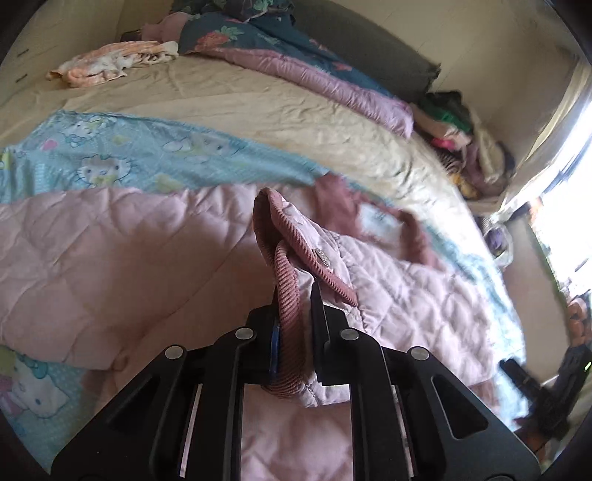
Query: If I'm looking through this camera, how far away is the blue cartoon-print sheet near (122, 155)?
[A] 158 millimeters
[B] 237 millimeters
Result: B
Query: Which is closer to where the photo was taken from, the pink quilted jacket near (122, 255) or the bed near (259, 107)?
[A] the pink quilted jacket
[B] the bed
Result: A
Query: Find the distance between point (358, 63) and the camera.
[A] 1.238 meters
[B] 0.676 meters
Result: A
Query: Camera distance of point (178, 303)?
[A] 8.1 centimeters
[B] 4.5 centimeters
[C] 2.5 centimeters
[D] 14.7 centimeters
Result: D
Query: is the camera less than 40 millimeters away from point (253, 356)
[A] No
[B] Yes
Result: A
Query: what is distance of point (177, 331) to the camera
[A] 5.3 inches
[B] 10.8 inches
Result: A
